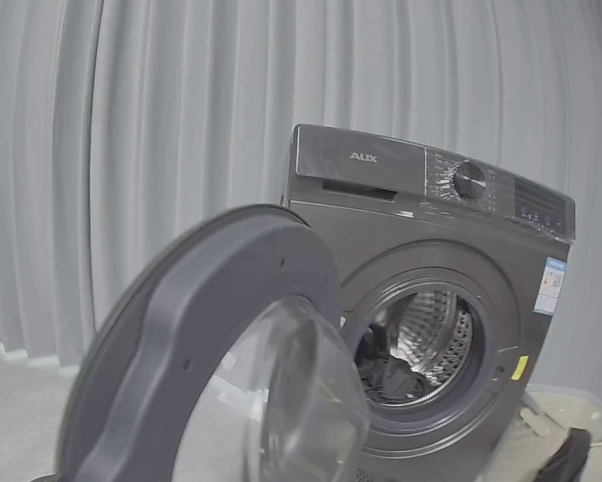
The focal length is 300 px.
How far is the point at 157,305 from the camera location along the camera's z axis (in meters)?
0.170

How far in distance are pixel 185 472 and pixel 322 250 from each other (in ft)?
0.890

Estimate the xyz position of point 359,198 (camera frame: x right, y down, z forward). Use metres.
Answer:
(0.095, -0.070, 0.523)

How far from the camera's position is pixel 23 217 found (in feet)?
2.831

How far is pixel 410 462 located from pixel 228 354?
0.632 m

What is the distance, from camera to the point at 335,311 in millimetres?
447

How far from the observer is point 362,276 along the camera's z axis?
542mm

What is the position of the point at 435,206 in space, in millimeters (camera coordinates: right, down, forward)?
(229, -64, 533)

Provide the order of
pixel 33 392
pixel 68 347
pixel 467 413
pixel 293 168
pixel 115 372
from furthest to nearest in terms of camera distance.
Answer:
pixel 68 347
pixel 33 392
pixel 467 413
pixel 293 168
pixel 115 372

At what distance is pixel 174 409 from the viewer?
6.54 inches

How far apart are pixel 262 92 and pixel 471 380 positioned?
995 mm

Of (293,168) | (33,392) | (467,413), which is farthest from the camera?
(33,392)

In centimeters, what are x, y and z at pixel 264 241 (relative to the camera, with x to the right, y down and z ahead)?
(-2.8, 0.0, 24.5)

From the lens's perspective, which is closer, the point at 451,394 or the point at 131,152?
the point at 451,394

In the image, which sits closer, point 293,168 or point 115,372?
point 115,372

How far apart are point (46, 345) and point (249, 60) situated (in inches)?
53.58

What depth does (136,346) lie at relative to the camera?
0.528ft

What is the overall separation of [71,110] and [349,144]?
0.976m

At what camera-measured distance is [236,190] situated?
40.32 inches

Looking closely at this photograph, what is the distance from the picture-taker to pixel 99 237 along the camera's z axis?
0.915 m

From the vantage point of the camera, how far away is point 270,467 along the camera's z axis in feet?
0.658

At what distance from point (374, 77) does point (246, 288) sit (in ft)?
3.518
